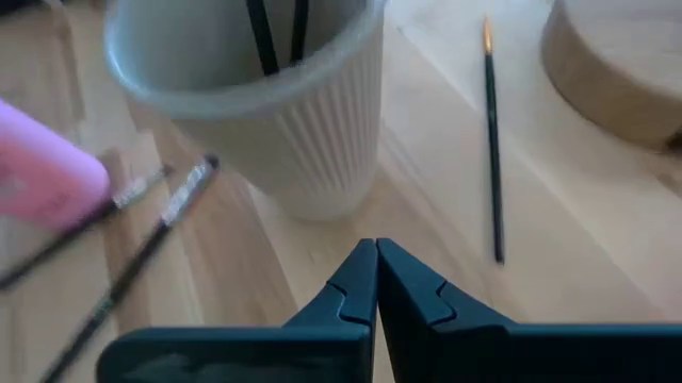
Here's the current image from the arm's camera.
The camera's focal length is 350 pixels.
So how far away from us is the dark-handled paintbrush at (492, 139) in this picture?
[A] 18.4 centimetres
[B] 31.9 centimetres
A
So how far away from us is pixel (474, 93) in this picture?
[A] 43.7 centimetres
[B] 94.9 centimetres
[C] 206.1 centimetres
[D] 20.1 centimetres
D
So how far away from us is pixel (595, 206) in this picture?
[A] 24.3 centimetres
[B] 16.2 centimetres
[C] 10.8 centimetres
B
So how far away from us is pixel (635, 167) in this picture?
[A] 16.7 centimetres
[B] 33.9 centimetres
A
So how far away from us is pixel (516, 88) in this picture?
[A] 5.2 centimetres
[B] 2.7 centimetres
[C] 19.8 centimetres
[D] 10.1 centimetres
C
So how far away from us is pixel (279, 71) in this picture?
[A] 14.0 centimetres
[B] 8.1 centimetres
A
